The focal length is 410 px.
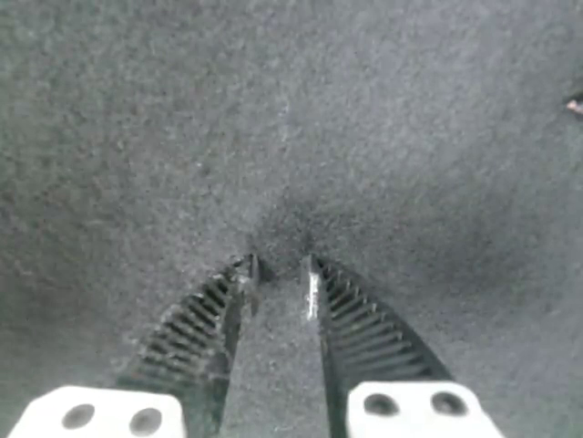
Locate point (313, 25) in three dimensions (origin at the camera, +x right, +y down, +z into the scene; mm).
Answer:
(6, -42, 92)

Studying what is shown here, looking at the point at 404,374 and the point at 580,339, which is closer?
the point at 404,374

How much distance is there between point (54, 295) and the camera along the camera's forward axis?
0.122 metres

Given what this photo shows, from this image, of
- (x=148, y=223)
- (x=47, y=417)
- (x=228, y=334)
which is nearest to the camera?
(x=47, y=417)

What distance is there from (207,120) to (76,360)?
9.0 centimetres

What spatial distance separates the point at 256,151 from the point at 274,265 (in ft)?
0.107

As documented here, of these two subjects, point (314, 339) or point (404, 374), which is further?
point (314, 339)

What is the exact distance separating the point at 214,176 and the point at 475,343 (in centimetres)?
9.1

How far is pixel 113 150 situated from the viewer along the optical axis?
10.4 centimetres

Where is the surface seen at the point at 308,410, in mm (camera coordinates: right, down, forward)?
(7, 65, 137)

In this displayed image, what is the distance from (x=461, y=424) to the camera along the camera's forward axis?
0.216 ft

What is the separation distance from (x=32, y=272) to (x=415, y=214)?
109mm

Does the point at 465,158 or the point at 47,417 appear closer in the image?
the point at 47,417

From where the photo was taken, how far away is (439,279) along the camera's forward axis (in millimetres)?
116

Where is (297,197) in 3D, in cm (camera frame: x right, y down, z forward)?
(0.3, -0.4, 10.7)

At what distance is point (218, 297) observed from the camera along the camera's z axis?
9.9cm

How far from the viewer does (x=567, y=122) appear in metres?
0.099

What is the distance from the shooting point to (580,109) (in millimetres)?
96

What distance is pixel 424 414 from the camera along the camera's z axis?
0.067m

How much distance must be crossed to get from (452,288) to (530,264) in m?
0.022

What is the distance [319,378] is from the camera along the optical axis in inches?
5.18

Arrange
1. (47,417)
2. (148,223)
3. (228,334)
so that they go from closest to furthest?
1. (47,417)
2. (228,334)
3. (148,223)

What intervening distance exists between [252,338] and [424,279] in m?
0.053
